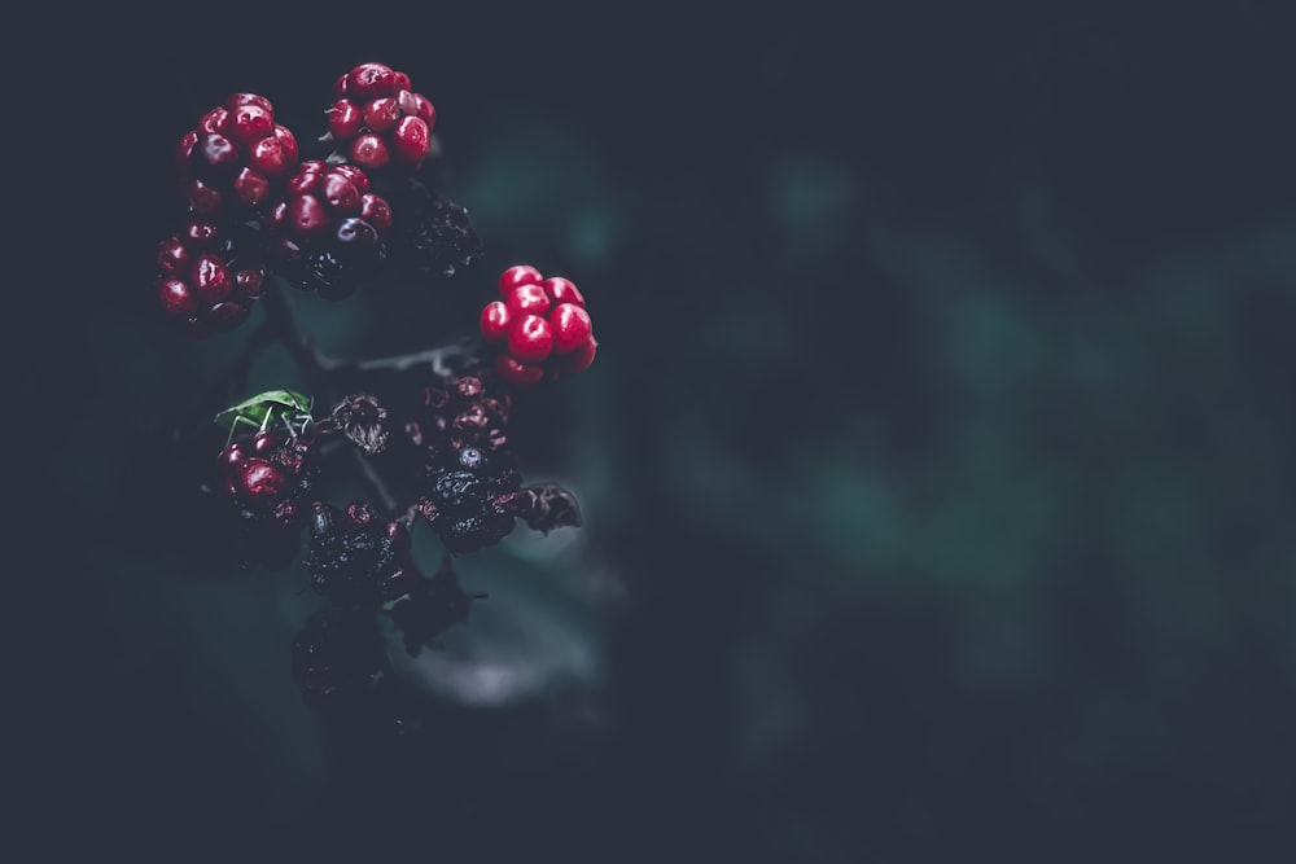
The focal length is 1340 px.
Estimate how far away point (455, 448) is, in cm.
19.0
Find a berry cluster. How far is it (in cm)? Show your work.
Location: (372, 399)
Endpoints: (336, 83), (408, 726)
Span in the image = √((408 - 336)² + (726 - 83)²) = 647 px
Physical span ≈ 9.0 cm
Depth = focal length × physical span / span in the image = 1340 × 9.0 / 647 = 18.6 cm
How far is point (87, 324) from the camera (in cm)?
20.7
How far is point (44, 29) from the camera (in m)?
0.193
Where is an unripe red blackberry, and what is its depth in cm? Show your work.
Location: (328, 229)
Endpoints: (328, 165), (328, 298)
Span in the image = 298 - 165 = 133 px
Physical span ≈ 1.7 cm
Depth = focal length × physical span / span in the image = 1340 × 1.7 / 133 = 17.1 cm
